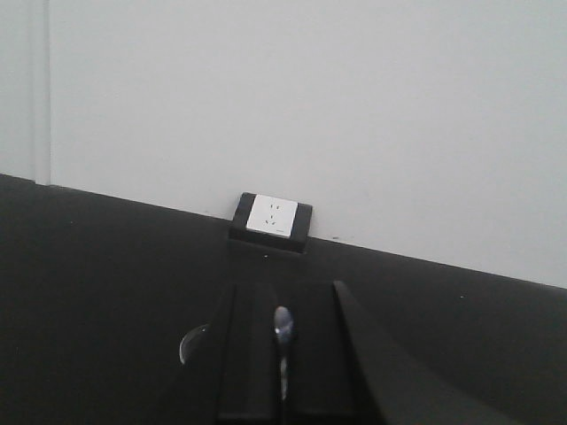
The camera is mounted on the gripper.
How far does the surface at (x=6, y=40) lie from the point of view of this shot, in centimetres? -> Approximately 86.9 cm.
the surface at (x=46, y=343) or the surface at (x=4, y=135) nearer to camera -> The surface at (x=46, y=343).
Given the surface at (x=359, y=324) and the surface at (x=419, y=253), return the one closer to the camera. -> The surface at (x=359, y=324).
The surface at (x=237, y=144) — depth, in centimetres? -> Approximately 86.7 cm.
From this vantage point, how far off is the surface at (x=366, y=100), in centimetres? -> Approximately 80.5 cm.
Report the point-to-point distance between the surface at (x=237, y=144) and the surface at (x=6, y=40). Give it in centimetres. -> Approximately 50.2 cm.
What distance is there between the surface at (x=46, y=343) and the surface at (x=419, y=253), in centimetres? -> Approximately 66.4 cm.
